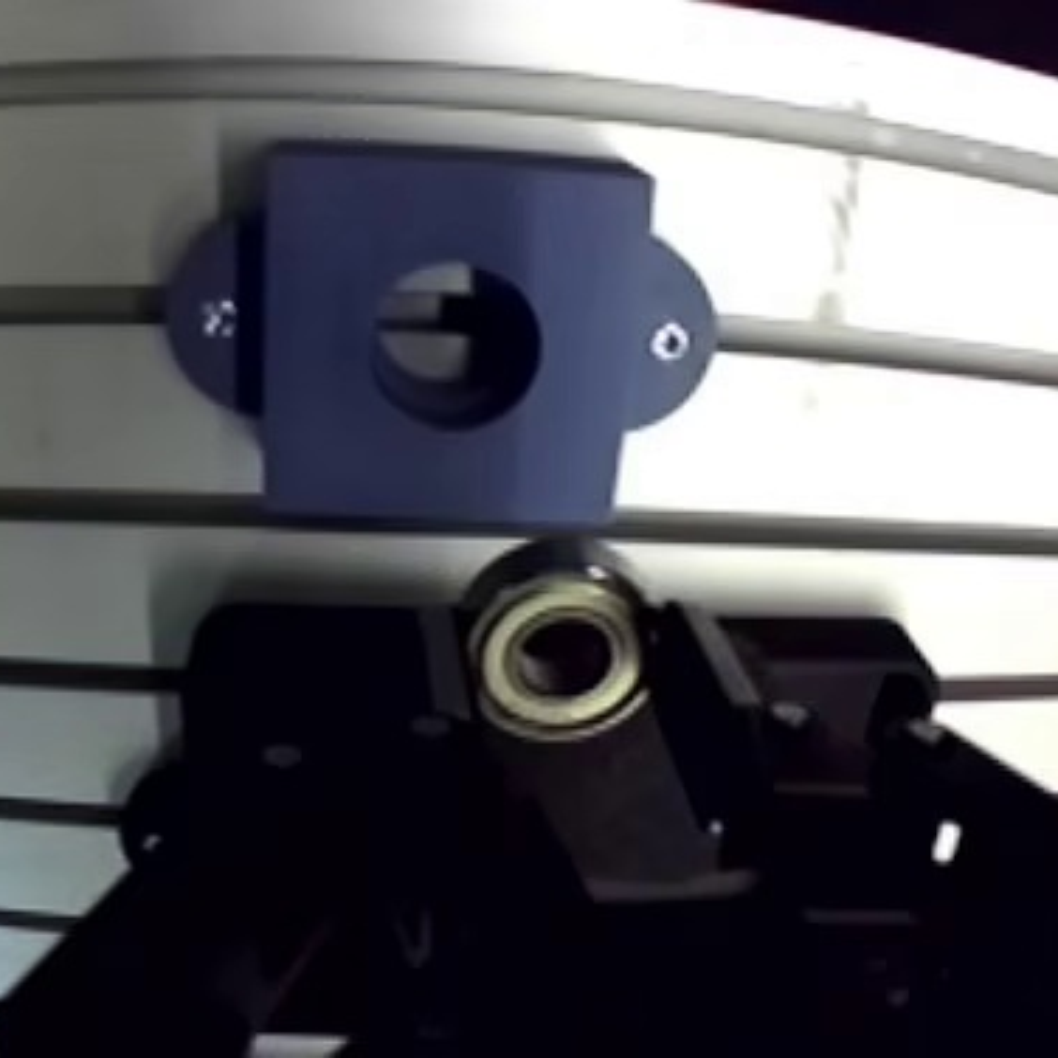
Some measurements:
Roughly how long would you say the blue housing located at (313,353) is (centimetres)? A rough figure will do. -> 12 cm
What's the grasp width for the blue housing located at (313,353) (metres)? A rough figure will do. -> 0.08 m
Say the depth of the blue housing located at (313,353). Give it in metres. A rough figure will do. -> 0.21 m
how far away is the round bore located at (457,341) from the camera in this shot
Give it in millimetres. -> 237 mm
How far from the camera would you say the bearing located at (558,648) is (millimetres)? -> 179 mm
